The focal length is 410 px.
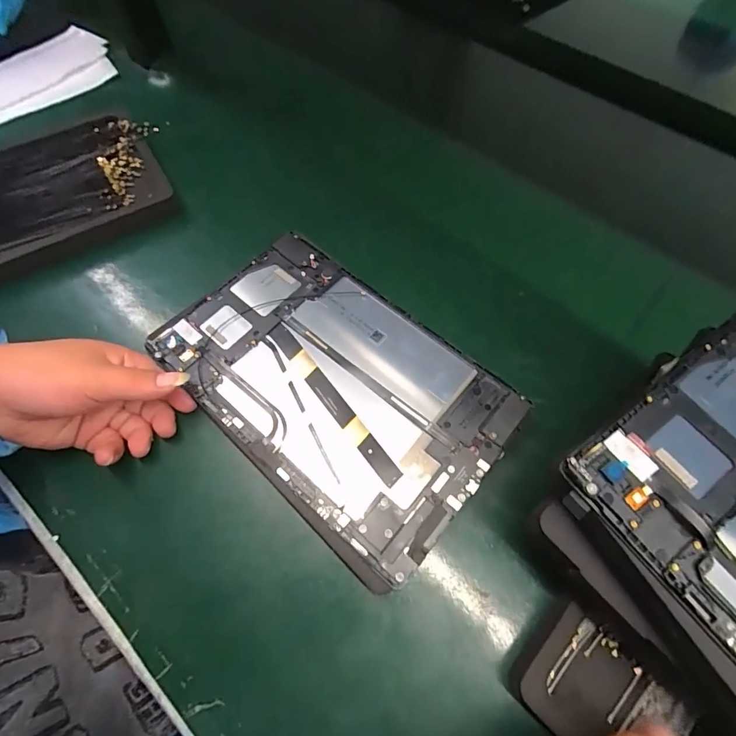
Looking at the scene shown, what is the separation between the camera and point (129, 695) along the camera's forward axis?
243 millimetres

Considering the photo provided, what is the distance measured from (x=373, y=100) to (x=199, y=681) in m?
0.527

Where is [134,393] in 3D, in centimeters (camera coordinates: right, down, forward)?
(-15.0, 1.7, 26.6)

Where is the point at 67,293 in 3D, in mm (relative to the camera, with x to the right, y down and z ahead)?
(-281, -70, 387)

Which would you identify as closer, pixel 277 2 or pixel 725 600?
pixel 725 600

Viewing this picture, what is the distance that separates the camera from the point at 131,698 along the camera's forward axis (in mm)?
243

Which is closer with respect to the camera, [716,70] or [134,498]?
[134,498]

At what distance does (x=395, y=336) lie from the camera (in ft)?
1.014

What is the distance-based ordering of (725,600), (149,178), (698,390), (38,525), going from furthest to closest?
1. (149,178)
2. (38,525)
3. (698,390)
4. (725,600)

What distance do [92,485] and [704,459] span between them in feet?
1.184

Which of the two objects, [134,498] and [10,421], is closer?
[10,421]

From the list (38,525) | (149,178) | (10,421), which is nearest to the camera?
(10,421)

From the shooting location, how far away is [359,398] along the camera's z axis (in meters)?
0.287

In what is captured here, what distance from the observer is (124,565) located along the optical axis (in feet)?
0.877

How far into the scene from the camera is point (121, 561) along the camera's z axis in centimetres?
26.8

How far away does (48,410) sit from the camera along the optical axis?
0.251 m

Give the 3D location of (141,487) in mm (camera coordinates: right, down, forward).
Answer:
(-158, 83, 288)

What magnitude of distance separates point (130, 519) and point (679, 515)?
316 millimetres

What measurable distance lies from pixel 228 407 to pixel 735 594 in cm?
27.9

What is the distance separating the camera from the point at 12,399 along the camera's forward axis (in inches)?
9.57

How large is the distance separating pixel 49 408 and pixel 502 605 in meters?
0.302

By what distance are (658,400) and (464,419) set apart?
0.358ft

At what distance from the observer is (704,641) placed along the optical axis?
168 millimetres
